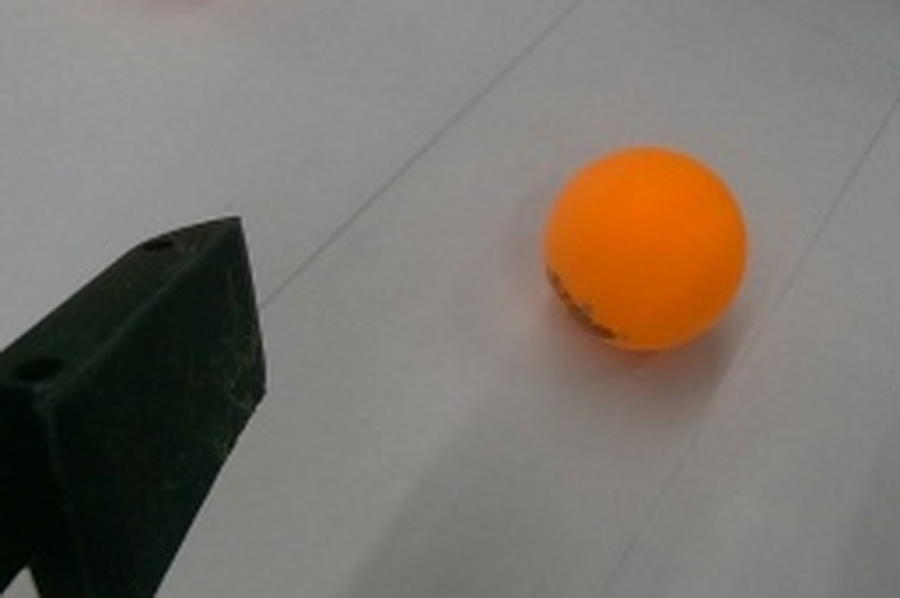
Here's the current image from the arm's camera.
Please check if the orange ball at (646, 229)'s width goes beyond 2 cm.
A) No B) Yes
B

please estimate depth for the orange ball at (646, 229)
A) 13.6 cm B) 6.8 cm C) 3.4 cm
A

